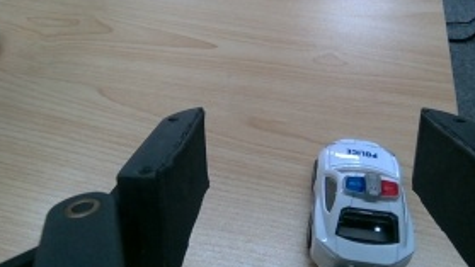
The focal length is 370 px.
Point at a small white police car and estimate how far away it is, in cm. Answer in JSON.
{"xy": [360, 235], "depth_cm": 14.3}
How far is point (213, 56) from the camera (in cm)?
23.4
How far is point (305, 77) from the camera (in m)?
0.226
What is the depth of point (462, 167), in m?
0.080
